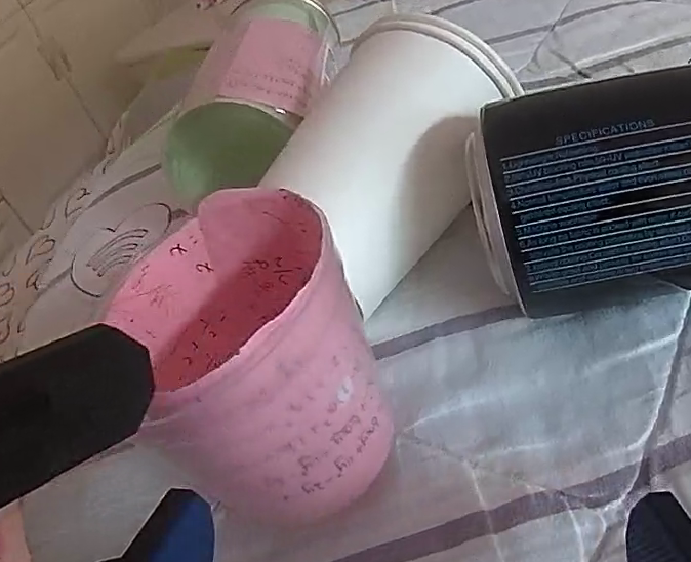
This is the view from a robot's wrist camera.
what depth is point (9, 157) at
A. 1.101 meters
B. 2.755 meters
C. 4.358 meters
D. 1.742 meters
D
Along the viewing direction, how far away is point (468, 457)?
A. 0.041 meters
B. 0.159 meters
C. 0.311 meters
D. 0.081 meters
B
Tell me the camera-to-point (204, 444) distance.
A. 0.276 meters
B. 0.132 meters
B
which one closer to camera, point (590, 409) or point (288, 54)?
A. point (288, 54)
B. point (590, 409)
B
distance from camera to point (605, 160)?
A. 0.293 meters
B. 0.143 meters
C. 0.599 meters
B
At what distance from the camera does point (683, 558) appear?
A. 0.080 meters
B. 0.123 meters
A
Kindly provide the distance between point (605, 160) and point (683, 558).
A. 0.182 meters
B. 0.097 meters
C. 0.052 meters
B
